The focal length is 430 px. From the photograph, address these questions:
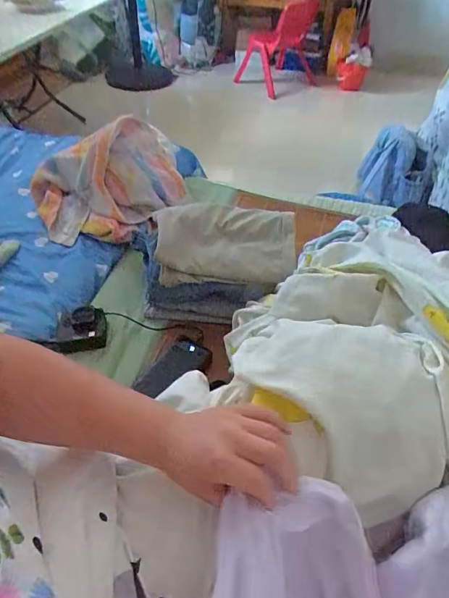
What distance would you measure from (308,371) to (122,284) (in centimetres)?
55.8

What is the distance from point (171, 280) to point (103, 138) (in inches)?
16.72

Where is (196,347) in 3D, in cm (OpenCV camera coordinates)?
(-5.0, 8.7, 77.4)

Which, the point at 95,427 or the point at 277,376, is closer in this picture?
the point at 95,427

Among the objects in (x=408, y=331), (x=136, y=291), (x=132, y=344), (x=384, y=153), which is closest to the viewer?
(x=408, y=331)

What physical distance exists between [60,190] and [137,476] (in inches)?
30.77

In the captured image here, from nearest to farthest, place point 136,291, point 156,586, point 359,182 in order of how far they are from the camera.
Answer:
point 156,586
point 136,291
point 359,182

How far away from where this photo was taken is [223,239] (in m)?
0.796

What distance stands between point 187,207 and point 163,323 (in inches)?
8.98

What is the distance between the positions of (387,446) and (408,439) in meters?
0.020

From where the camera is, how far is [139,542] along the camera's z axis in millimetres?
384

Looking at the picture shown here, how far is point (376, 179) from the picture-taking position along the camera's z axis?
200.6 cm

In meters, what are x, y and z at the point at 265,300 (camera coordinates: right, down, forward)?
(0.071, 0.002, 0.747)

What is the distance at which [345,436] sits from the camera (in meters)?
0.410

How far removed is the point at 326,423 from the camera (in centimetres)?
41.1

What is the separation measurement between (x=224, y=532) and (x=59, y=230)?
2.615 ft

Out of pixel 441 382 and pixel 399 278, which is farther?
pixel 399 278

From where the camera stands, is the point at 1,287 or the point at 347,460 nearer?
the point at 347,460

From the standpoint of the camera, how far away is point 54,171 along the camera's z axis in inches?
39.60

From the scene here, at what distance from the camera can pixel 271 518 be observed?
36.0 cm

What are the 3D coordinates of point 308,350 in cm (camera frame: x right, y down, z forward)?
(8.7, 5.3, 44.7)

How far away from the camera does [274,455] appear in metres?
0.354

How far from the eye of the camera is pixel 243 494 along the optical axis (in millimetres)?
352
